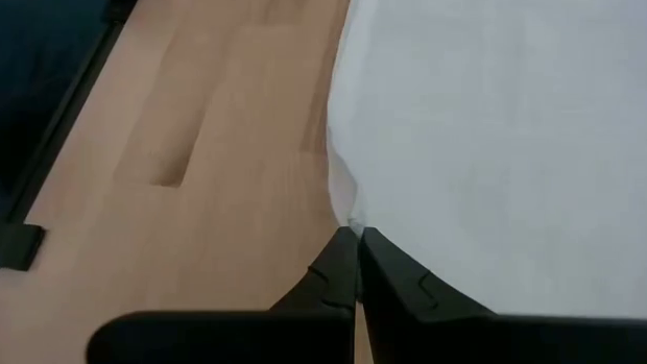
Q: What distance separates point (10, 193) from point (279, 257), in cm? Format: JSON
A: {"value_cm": 17.5}
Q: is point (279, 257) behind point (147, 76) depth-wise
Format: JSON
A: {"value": false}
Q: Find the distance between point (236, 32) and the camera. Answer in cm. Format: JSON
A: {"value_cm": 25.0}
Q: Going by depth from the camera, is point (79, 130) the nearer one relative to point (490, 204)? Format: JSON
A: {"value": false}
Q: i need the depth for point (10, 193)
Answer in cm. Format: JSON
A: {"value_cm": 21.0}
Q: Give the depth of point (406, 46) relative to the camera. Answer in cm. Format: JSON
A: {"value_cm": 21.6}
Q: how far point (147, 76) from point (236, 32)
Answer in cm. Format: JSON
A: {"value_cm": 7.1}
